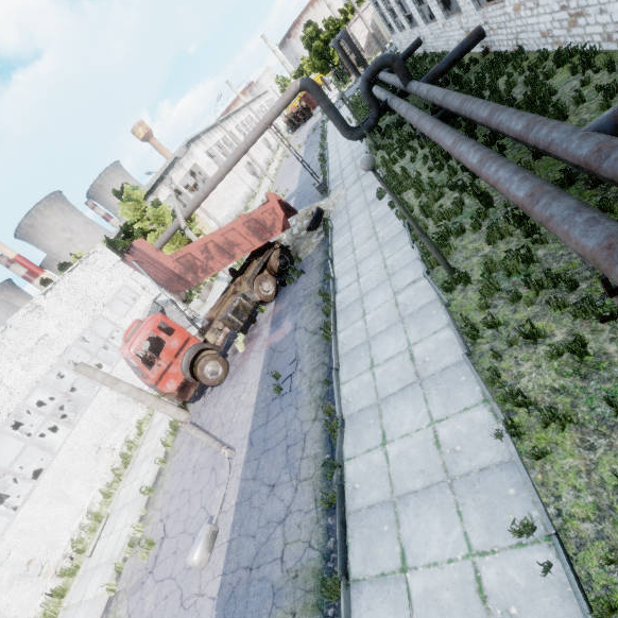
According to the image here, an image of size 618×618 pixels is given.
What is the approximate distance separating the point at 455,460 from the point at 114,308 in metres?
33.7

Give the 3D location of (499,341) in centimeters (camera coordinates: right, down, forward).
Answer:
(338, 58, 611)

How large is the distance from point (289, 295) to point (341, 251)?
2915 millimetres

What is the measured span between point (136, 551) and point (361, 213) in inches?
558

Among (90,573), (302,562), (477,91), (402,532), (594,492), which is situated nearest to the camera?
(594,492)

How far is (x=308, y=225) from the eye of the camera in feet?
56.2

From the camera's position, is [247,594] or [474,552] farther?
[247,594]

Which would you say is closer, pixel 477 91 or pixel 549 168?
pixel 549 168

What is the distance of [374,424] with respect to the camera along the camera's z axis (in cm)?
687

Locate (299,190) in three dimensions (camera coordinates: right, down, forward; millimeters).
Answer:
(-757, -9376, 27306)

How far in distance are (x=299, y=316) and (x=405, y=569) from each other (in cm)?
867

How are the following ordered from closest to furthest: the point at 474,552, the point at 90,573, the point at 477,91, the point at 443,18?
the point at 474,552 < the point at 90,573 < the point at 477,91 < the point at 443,18

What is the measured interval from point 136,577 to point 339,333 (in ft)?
29.5

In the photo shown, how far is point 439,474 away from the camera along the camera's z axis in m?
5.32

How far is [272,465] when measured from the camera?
8.26 metres

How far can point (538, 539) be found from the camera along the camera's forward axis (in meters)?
4.01

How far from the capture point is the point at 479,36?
15.5 m

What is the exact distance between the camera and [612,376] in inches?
181

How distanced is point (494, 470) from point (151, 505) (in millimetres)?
11301

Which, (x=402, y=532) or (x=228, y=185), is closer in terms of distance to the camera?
(x=402, y=532)

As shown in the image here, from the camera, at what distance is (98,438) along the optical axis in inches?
640

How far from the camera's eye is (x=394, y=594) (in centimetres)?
465

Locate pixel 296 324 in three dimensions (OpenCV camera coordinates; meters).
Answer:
(-0.46, 0.57, 12.34)
